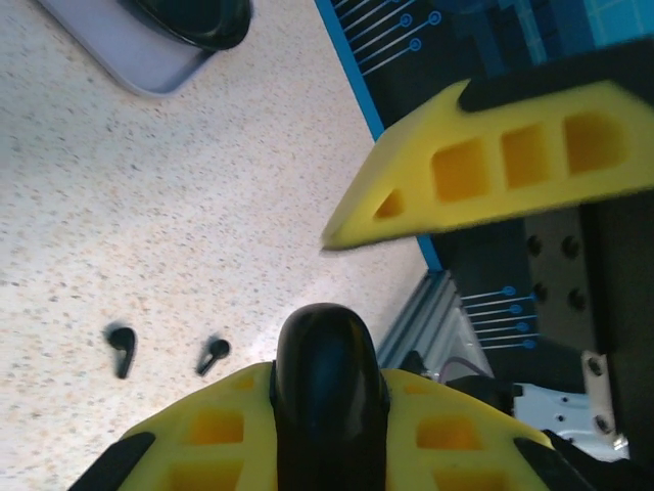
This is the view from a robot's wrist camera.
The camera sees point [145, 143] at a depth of 12.2 in.
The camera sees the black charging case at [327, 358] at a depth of 2.8 in.
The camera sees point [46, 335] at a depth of 9.1 in.
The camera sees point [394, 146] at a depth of 3.1 in.
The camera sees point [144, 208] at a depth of 11.7 in.
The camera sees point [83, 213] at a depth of 10.4 in.
